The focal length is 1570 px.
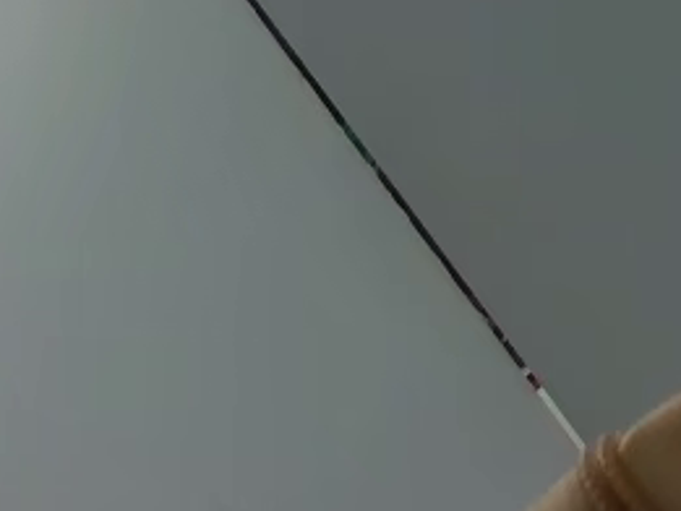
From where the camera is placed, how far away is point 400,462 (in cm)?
83.8

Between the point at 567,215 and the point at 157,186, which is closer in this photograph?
the point at 567,215

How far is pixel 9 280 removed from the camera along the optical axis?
84.8cm

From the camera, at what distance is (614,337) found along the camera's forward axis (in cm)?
78.6

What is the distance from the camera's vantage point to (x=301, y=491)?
821 mm

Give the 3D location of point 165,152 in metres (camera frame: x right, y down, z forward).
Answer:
(-0.100, -0.059, 0.899)

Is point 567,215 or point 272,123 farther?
point 272,123

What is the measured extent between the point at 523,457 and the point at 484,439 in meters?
0.023

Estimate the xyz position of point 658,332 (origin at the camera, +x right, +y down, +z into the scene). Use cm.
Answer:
(15.1, 3.6, 75.3)

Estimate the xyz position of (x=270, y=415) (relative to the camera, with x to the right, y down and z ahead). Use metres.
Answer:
(-0.037, 0.085, 0.837)

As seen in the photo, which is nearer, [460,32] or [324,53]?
[460,32]

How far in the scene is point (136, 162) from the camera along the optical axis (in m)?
0.893

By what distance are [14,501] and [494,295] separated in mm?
276

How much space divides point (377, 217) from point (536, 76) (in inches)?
7.07

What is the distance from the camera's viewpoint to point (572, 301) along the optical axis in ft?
2.638

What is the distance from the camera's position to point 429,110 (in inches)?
33.04

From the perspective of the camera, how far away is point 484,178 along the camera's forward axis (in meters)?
0.823

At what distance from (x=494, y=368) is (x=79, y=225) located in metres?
0.242

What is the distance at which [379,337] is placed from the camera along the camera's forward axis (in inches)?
34.17

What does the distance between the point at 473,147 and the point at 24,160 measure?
0.254 m

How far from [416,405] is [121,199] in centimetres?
20.0
